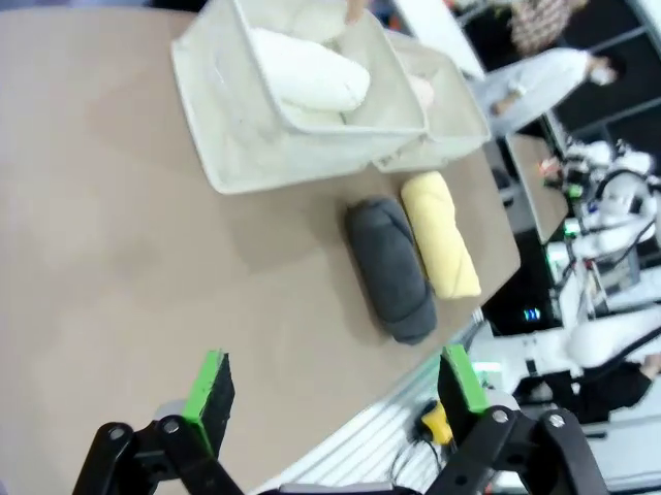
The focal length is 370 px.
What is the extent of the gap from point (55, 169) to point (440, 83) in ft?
2.439

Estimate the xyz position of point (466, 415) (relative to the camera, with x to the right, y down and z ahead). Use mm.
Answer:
(39, 46, 95)

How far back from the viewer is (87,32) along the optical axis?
31.4 cm

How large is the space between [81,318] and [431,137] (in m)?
0.509

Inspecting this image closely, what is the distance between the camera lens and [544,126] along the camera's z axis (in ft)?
10.682

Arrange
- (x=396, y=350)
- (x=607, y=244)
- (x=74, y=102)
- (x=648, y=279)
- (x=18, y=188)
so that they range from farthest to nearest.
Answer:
1. (x=648, y=279)
2. (x=607, y=244)
3. (x=396, y=350)
4. (x=74, y=102)
5. (x=18, y=188)

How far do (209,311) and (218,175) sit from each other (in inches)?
5.76

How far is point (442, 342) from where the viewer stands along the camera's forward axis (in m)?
0.621

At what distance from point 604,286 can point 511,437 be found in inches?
117.46

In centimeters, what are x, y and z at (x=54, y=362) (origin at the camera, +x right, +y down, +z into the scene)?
(-22.8, 9.0, 24.0)

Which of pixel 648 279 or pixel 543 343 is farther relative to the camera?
pixel 648 279

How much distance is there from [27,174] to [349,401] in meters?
0.441

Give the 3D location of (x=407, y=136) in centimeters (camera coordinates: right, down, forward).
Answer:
(9.9, -14.9, 45.4)

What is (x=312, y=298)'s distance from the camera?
17.71 inches

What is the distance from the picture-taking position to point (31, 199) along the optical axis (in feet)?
0.836

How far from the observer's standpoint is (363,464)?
2.037ft

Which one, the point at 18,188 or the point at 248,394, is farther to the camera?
the point at 248,394

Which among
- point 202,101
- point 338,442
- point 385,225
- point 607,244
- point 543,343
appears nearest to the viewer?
point 202,101

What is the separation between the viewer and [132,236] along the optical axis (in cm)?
31.8

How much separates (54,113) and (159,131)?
0.396 feet

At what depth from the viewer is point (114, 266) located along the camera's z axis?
0.982 ft

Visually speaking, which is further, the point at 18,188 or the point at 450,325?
the point at 450,325

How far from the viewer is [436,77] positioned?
2.428 ft
